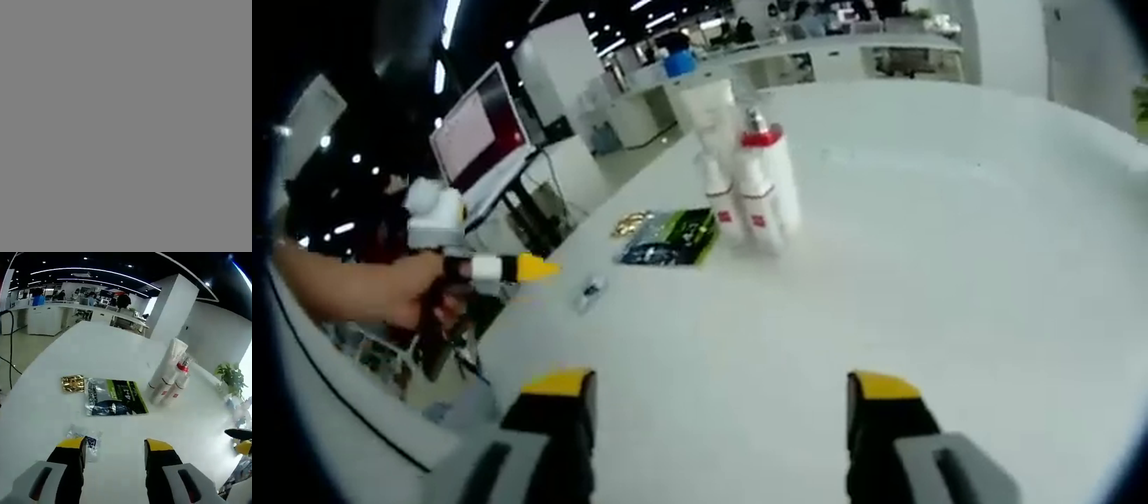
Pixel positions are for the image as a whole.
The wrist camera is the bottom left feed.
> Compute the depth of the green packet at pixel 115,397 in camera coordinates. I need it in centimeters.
Close to 27.8 centimeters.
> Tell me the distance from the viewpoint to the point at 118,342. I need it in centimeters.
The point at 118,342 sits about 61.9 centimeters away.
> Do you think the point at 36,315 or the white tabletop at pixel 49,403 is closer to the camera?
I'd say the white tabletop at pixel 49,403.
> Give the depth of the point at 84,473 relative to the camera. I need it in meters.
I'd say 0.120 meters.
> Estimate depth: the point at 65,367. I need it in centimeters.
It's roughly 30.2 centimeters from the lens.
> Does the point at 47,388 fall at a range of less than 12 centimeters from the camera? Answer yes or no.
No.
